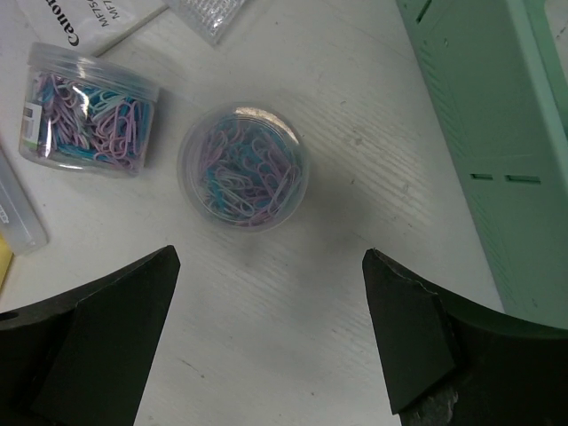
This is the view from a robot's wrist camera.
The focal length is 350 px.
For the fingertips to be even with the upright jar at pixel (x=243, y=167), the arm must advance 4.1 centimeters.
From the hand's current position, the upright jar at pixel (x=243, y=167) is to the left.
